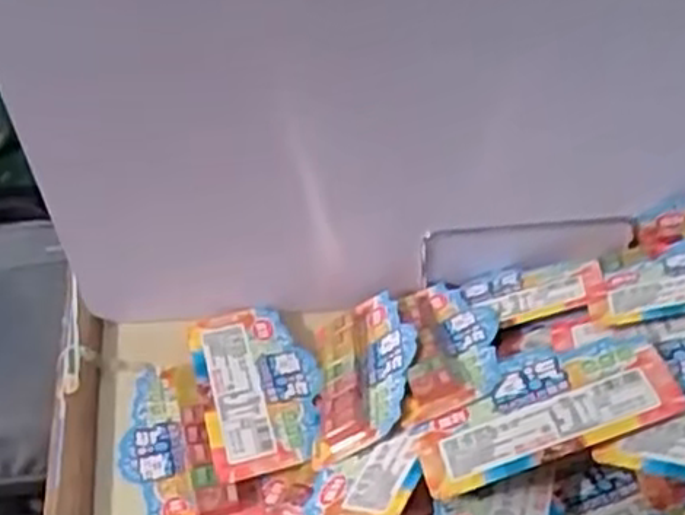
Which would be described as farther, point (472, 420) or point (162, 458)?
point (162, 458)

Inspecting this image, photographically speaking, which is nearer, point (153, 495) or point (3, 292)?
point (153, 495)

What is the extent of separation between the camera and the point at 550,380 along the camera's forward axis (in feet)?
1.723

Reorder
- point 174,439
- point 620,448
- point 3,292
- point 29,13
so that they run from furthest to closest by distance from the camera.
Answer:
point 3,292 → point 174,439 → point 29,13 → point 620,448

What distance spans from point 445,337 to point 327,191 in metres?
0.121

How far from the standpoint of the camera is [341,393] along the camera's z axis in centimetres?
58.3

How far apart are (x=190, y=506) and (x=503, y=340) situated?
0.710 feet

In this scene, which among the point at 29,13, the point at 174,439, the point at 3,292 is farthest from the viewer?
the point at 3,292

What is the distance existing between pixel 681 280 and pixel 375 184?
0.198 meters

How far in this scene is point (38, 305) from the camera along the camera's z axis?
1.388m

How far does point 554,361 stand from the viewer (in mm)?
536

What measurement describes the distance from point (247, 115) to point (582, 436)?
260mm

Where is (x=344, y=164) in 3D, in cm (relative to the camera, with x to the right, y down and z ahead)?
(0.2, -5.7, 56.9)

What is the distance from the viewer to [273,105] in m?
0.511

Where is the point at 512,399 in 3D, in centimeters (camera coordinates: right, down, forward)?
(9.7, 8.1, 52.5)

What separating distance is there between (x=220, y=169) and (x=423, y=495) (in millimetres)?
253

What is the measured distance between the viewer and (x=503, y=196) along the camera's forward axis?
594 millimetres

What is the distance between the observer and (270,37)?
1.371ft

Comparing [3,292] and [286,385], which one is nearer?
[286,385]

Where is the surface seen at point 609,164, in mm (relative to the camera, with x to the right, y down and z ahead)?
(165, -58, 568)

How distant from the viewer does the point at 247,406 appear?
1.985ft

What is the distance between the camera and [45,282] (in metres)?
1.373

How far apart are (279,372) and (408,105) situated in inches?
8.67
